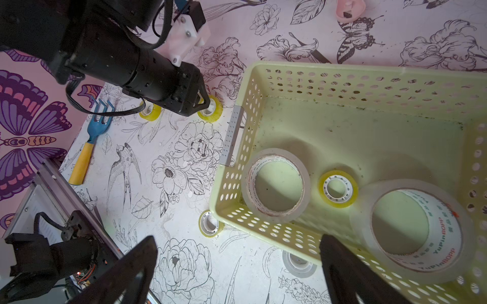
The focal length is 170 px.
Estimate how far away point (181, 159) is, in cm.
35.4
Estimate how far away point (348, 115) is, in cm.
26.7
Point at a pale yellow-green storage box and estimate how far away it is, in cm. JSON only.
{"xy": [378, 122], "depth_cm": 25.2}
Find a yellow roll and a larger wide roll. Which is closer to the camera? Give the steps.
Yellow roll: pixel (342, 202), depth ≈ 23.5 cm
Larger wide roll: pixel (440, 261), depth ≈ 18.3 cm
Depths: 18.3 < 23.5
Answer: larger wide roll
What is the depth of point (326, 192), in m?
0.246
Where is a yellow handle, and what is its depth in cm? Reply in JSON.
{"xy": [78, 173], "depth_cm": 42.2}
